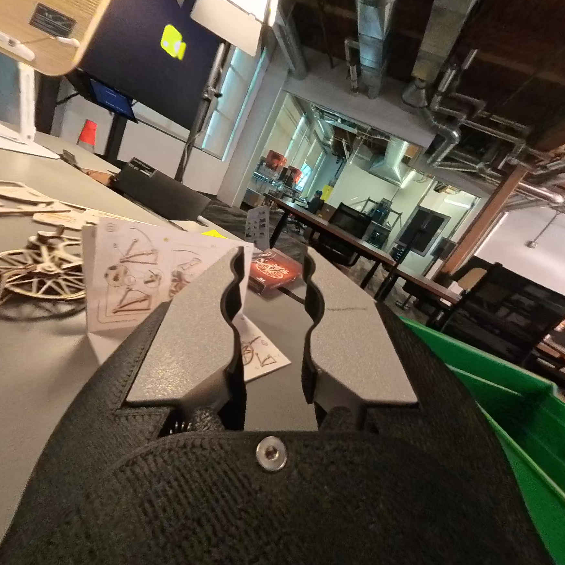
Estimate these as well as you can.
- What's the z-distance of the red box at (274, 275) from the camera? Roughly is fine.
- Looks like 46 centimetres.
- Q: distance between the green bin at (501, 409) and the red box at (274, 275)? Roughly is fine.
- That's roughly 33 centimetres.
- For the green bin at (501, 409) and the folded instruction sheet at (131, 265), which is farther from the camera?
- The green bin, I'd say.
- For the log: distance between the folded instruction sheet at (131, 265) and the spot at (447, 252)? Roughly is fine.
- Approximately 513 centimetres.
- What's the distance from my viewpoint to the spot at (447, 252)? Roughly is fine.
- Its depth is about 443 centimetres.
